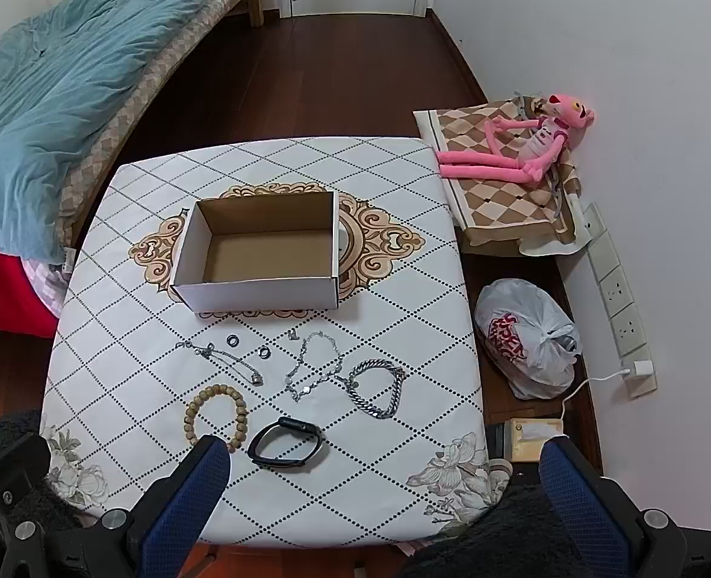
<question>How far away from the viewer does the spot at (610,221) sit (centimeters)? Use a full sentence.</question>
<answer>The spot at (610,221) appears at a camera distance of 66.6 centimeters.</answer>
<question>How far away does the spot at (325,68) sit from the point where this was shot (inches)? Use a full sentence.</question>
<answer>The camera is separated from the spot at (325,68) by 61.1 inches.</answer>
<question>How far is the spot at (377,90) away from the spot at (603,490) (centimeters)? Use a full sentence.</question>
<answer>The straight-line distance between the spot at (377,90) and the spot at (603,490) is 165.9 centimeters.</answer>
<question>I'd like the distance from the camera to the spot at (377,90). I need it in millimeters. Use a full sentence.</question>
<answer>The distance from the camera to the spot at (377,90) is 1450 millimeters.</answer>
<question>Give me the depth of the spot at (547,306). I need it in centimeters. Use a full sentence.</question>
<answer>Along the camera's viewing axis, the spot at (547,306) is 76.4 centimeters out.</answer>
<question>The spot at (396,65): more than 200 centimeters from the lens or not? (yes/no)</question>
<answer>no</answer>
